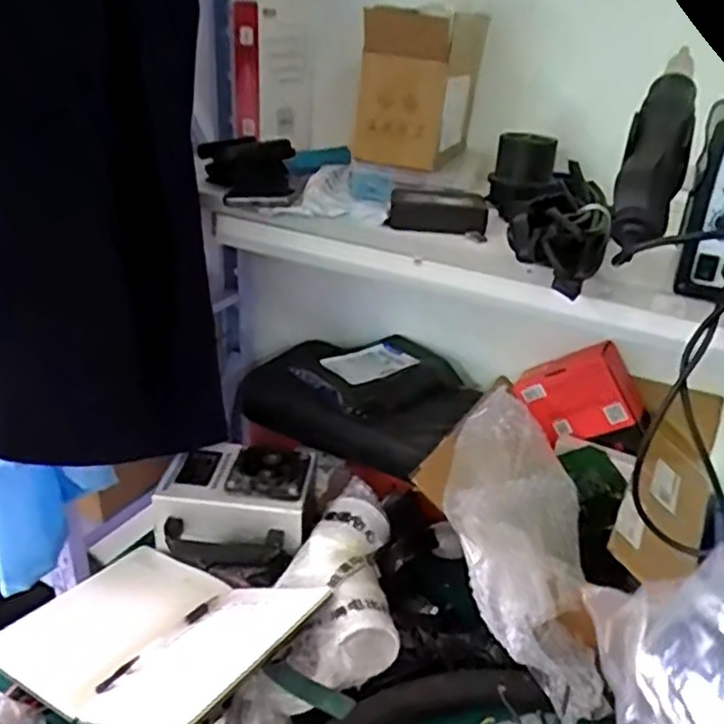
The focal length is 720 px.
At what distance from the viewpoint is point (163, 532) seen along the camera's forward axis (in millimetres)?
847

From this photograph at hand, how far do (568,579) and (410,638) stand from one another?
17.0 centimetres

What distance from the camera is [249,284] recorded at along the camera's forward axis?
1.162 metres

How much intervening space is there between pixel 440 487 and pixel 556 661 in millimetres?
212

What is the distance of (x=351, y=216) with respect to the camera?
694mm

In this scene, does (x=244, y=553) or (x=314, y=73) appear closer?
(x=244, y=553)

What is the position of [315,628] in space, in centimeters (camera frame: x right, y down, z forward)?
(-4.5, 25.7, 69.3)

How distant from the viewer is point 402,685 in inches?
27.53

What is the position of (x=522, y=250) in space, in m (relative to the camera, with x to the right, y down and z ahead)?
(0.136, -0.095, 0.607)

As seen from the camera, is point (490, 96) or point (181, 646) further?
point (490, 96)

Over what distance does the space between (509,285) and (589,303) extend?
0.241ft

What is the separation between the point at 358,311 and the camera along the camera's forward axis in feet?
4.192

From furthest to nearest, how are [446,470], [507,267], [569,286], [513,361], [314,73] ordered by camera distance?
[513,361], [314,73], [446,470], [507,267], [569,286]

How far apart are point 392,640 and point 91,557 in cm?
60.2

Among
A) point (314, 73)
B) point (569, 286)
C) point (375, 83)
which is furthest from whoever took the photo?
point (314, 73)

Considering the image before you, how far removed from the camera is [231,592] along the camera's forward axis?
30.97 inches

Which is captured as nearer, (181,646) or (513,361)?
(181,646)

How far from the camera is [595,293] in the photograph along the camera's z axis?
0.618 meters

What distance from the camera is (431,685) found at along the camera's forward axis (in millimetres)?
706

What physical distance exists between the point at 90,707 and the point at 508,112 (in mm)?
792

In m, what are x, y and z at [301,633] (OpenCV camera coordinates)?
(-0.058, 0.261, 0.690)

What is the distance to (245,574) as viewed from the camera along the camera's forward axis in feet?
2.619

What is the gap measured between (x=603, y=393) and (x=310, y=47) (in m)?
0.562
